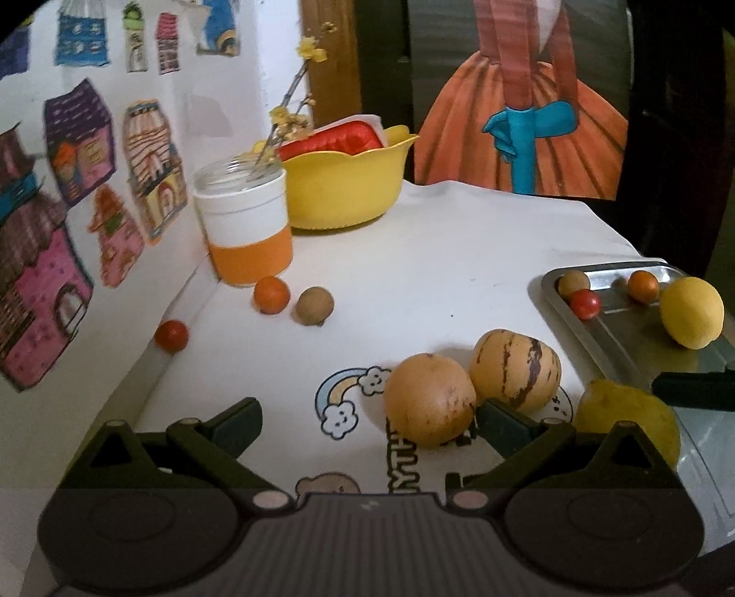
Operator: Estimate the camera's range to the red ball at [171, 335]. Round it.
Robot: around 9 inches
Operator: Which of the striped fruit at [515, 369] and the brown ball at [314, 305] is at the greater distance from the camera?
Robot: the brown ball
Operator: Depth reading at the orange ball at [272, 295]? Round it.
Robot: around 10 inches
Operator: Tell me if the spot at pixel [339, 252] is farther away than the spot at pixel [331, 316].
Robot: yes
Operator: how far apart the plain tan fruit at [429, 399] and the orange ball at [272, 295]
Round it.
Robot: around 6 inches
Operator: is the orange-banded jar at [245, 228] closer than 6 inches to the camera
Robot: no
Operator: Please report the distance between the lens and the spot at pixel [440, 414]. Round it.
Robot: around 6 inches
Operator: What is the distance between the camera and the spot at pixel [504, 422]? Round it.
Robot: around 5 inches
